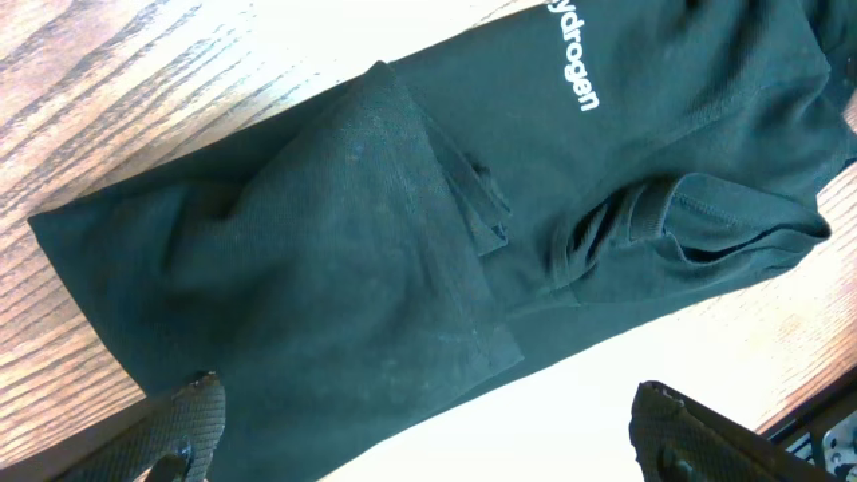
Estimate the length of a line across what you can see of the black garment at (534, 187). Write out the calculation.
True span ≈ 42.1 cm
Endpoints: (126, 368), (828, 58)
Span in pixels = √((828 - 126)² + (368 - 58)²) = 767 px
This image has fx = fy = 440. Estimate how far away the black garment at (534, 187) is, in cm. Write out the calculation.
Distance from the camera = focal length × true span / span in pixels = 440 × 42.1 / 767 = 24.2 cm
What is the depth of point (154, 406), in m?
0.074
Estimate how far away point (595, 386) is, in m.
0.297
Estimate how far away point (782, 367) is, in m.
0.351
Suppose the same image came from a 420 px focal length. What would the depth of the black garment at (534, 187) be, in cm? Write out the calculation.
Distance from the camera = focal length × true span / span in pixels = 420 × 42.1 / 767 = 23.1 cm
